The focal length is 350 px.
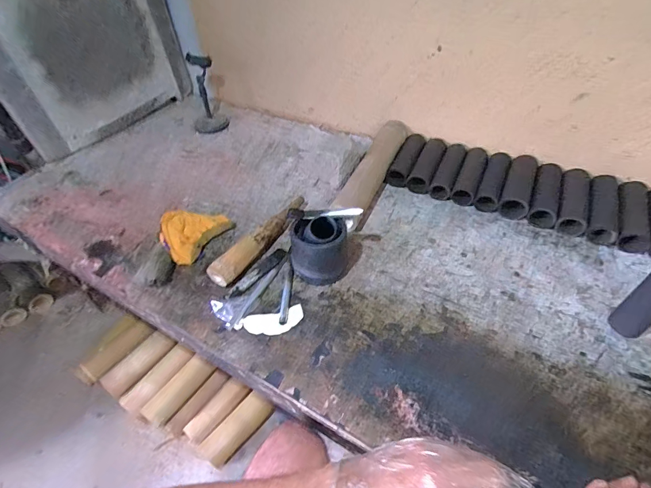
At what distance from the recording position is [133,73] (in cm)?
113.6

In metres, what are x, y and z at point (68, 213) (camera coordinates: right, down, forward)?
(-0.606, -0.071, 0.835)

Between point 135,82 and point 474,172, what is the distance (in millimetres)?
1068

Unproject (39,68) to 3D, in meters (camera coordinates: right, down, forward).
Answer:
(-0.787, -0.484, 0.978)

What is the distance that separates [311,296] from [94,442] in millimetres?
826

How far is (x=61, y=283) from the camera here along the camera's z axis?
4.226 feet

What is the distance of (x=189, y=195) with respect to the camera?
0.903 metres

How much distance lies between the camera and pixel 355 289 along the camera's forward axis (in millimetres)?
668

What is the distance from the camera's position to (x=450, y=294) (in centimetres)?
65.3

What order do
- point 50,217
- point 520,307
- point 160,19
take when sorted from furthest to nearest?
point 160,19 → point 50,217 → point 520,307

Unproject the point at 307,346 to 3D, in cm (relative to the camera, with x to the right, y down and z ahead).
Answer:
(-2.9, 17.0, 58.8)

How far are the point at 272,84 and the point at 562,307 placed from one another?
999mm

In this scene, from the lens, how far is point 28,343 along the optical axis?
120.9cm

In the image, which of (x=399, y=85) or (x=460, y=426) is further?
(x=399, y=85)

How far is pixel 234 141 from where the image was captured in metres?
1.077

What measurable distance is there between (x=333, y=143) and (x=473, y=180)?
0.354 m

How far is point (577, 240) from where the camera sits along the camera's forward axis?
723mm

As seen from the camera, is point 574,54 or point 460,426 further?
point 574,54

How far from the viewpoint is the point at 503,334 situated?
593mm

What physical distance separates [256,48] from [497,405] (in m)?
1.130

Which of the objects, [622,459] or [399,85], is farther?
[399,85]

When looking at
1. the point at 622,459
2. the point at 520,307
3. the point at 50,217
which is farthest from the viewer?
the point at 50,217

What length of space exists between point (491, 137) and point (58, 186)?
1.076 meters
